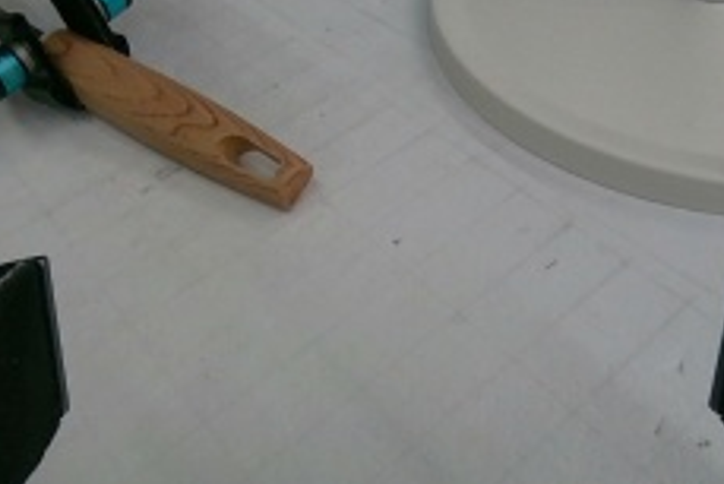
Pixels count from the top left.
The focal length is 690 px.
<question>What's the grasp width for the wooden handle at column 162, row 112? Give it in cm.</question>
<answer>2.3 centimetres</answer>
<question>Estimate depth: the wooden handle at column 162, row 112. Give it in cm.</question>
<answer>22.7 centimetres</answer>
